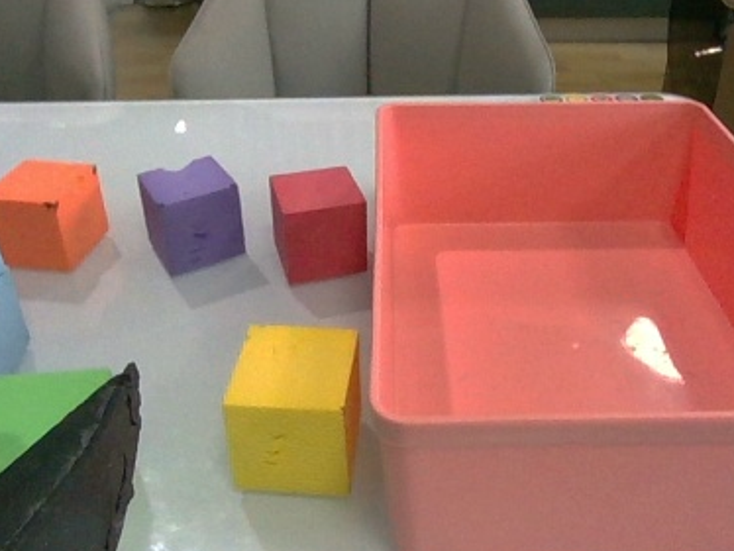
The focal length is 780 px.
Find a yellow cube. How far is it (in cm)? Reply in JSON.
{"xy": [293, 406], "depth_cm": 37.5}
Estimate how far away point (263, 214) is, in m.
0.662
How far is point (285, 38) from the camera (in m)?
1.059
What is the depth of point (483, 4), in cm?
100.3
